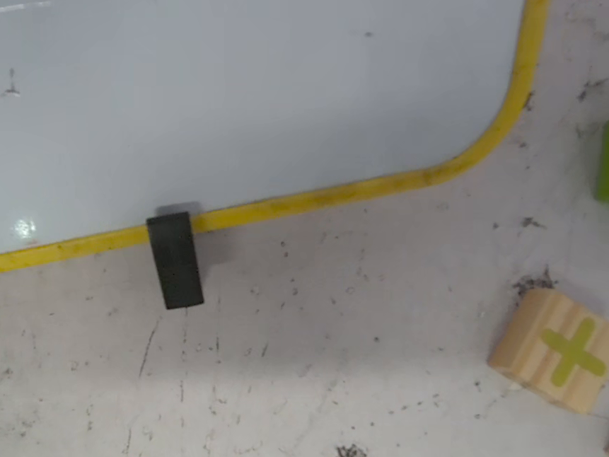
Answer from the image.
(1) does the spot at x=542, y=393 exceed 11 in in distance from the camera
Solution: no
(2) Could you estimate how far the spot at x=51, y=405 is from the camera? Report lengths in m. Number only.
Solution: 0.158
